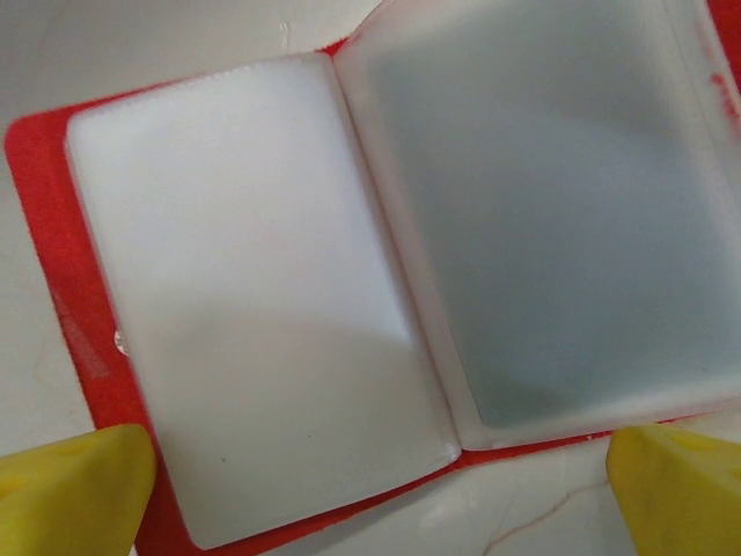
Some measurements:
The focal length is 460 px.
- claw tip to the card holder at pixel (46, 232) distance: 0.088 metres
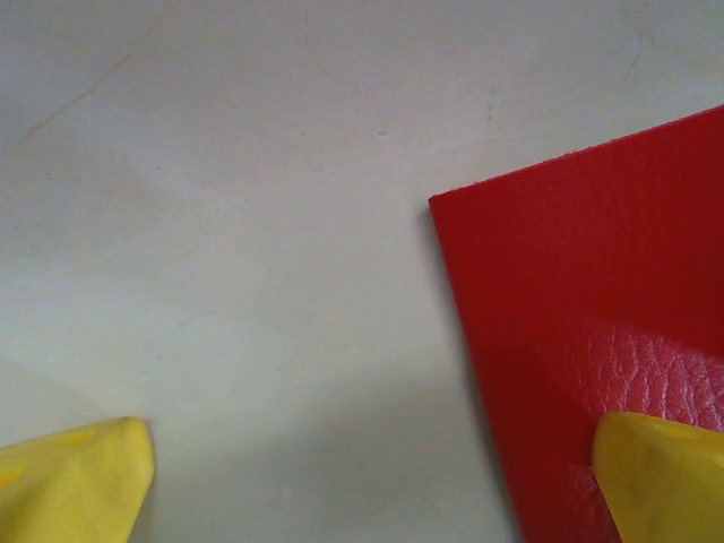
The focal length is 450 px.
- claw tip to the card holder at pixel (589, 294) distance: 0.055 metres
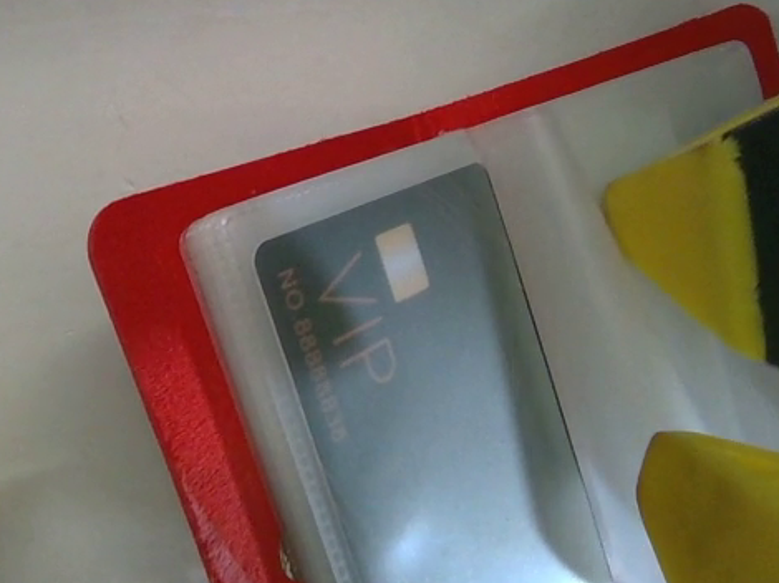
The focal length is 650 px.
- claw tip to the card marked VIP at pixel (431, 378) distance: 0.024 metres
